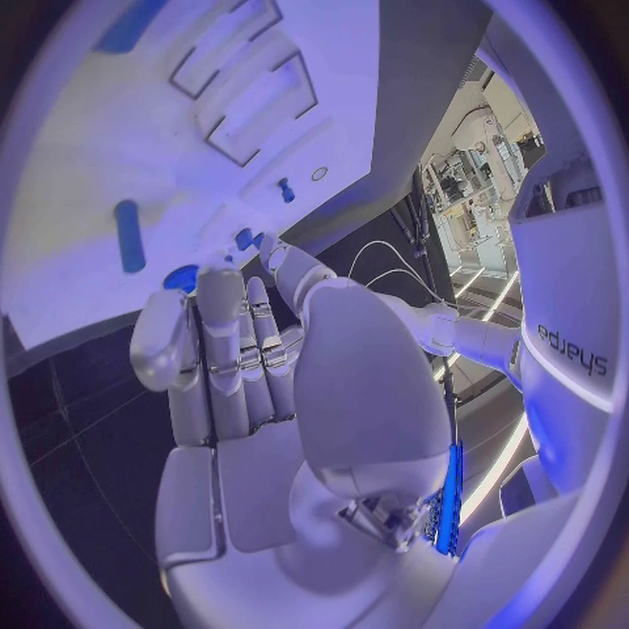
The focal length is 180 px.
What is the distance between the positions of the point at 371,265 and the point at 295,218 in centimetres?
47.2

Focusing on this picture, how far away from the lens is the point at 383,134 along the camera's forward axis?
0.563 ft

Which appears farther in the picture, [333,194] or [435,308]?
[435,308]

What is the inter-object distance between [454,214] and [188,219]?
12.702 feet

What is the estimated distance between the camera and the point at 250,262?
0.37 metres

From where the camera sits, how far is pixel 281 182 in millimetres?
168

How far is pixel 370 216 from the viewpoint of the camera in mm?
560

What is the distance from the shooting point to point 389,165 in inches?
10.49

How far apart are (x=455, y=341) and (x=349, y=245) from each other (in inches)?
18.26

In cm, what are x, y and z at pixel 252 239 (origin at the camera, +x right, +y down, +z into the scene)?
(-7.5, -8.0, 22.3)

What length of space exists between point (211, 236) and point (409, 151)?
34.5cm

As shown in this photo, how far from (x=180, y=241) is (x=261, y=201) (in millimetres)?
100

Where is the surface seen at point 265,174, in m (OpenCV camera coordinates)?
(-0.042, -0.109, 0.150)

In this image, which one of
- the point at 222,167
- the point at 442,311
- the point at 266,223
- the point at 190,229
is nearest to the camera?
the point at 222,167

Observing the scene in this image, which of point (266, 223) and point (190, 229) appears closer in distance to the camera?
point (190, 229)

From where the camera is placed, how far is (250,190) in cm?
16.1

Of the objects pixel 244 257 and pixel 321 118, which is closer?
pixel 321 118

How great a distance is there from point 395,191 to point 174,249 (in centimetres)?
53.3

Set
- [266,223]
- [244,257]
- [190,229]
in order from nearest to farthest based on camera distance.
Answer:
1. [190,229]
2. [266,223]
3. [244,257]

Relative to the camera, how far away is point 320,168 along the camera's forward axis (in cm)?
18.4

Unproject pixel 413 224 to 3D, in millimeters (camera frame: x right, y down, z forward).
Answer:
(442, -299, 629)

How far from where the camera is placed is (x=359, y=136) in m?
0.16

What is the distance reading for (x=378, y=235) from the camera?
644mm
